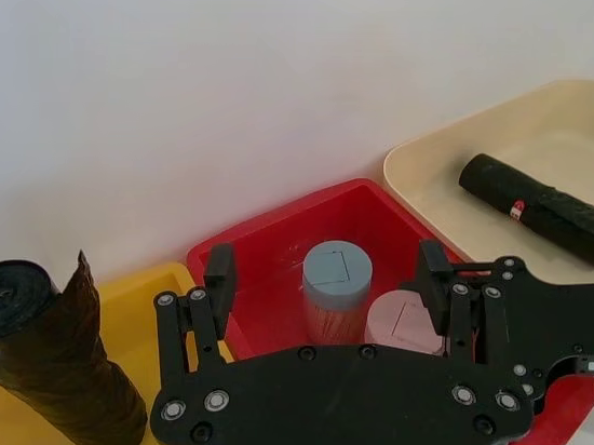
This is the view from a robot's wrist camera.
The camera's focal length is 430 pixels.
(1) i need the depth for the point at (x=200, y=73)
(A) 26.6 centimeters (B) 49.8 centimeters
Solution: A
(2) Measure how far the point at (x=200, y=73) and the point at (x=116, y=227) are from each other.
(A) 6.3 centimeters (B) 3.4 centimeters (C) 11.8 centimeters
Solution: C
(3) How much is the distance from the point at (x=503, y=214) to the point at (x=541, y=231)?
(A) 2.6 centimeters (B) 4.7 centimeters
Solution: B
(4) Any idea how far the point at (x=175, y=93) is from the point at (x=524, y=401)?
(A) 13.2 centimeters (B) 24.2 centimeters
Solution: B
